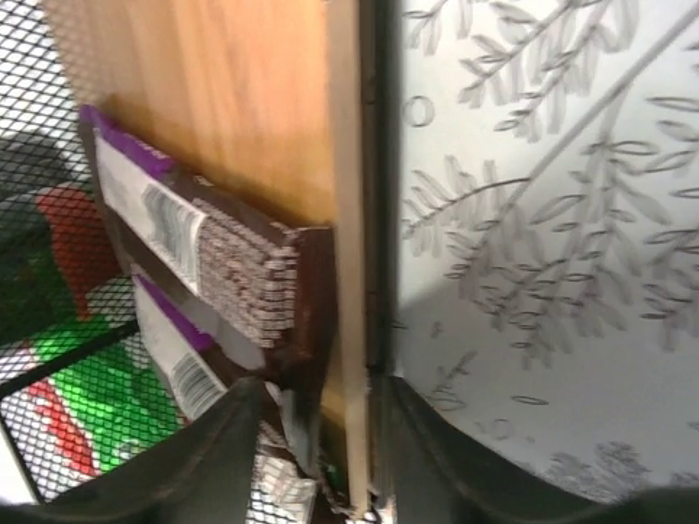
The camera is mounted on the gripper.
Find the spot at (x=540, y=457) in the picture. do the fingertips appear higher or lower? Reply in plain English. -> In the picture, the fingertips appear higher than the spot at (x=540, y=457).
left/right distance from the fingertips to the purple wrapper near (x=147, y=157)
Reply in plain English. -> The left/right gap between the gripper fingers and the purple wrapper near (x=147, y=157) measures 4.9 cm left.
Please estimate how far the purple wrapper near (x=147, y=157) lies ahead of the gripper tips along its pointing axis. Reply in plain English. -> Counting only the direction the gripper points, the purple wrapper near (x=147, y=157) is ahead of the jaw tips by 5.6 cm.
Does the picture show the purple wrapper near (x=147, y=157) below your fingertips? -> No.
